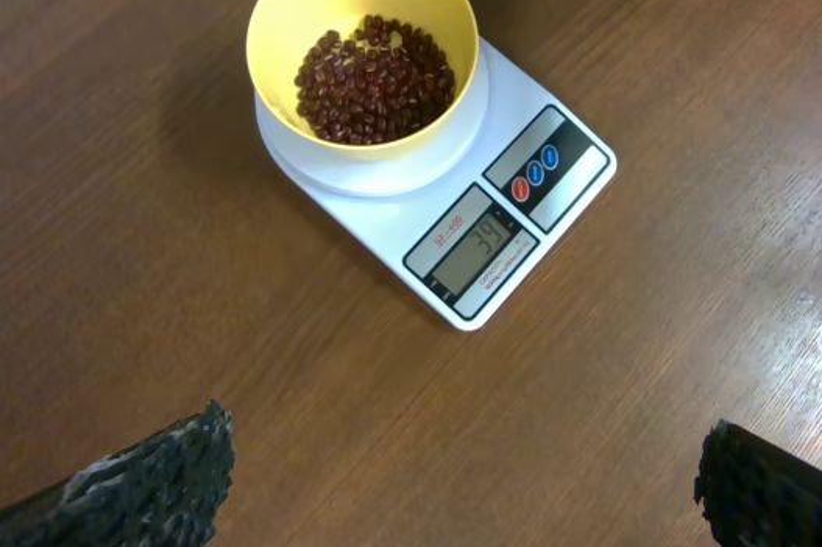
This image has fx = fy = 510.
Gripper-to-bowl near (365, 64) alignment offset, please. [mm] The planar move that aligns the end effector with the bowl near (365, 64) is 65 millimeters to the left and 49 millimeters up.
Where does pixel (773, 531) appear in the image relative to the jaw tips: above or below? In the image, pixel (773, 531) is below the jaw tips.
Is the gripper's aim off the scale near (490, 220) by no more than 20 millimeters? Nope
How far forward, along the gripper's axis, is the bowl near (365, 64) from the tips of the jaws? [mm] Along the gripper's pointing direction, the bowl near (365, 64) lies ahead of the fingertips by 251 millimeters.
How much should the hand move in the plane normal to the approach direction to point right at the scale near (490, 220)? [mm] Aligning the claw with the scale near (490, 220) in the end effector's frame takes 10 millimeters to the right and 39 millimeters down.
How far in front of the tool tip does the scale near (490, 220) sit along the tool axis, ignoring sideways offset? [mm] In the pointing direction, the distance still to close between the jaws and the scale near (490, 220) is 223 millimeters.
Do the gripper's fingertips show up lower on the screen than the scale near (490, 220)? Yep.
